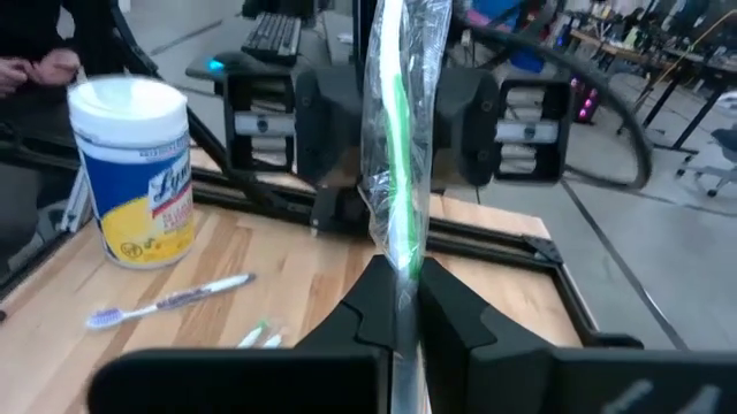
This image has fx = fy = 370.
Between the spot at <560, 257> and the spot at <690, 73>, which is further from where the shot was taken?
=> The spot at <690, 73>
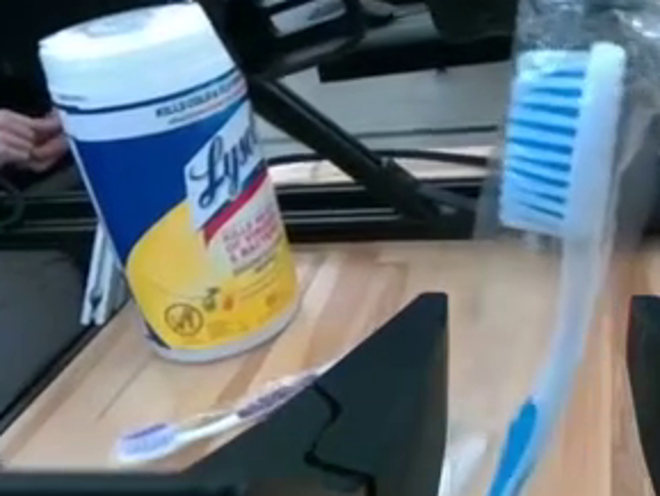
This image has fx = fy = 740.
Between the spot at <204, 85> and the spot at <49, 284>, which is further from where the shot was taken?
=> The spot at <49, 284>
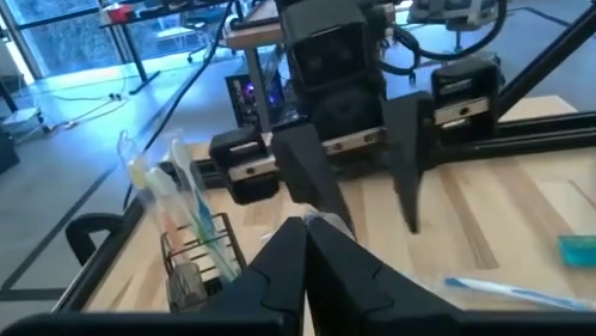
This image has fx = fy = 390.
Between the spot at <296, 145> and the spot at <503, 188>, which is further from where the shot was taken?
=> The spot at <503, 188>
